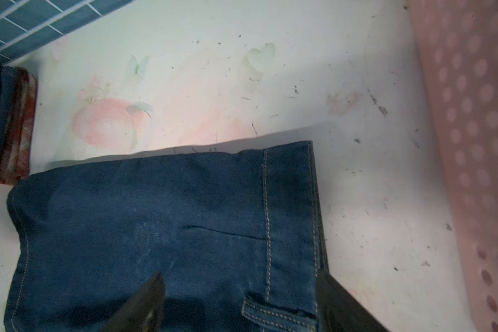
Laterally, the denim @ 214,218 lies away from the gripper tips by 2.0 cm to the left.
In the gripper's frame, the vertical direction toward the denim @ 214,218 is down.
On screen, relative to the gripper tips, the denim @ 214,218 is higher.
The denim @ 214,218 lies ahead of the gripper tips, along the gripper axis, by 8.7 cm.
